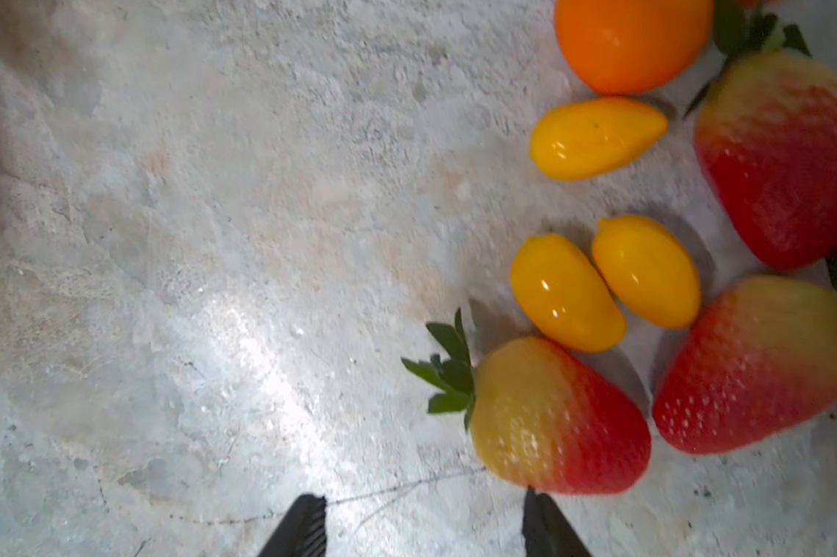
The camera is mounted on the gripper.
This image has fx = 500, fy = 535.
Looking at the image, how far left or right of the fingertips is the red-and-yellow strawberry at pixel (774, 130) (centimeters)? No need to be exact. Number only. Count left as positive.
-10
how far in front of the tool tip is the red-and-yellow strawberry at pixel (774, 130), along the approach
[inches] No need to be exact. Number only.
3
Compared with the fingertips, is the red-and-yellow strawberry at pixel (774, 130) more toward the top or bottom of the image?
top
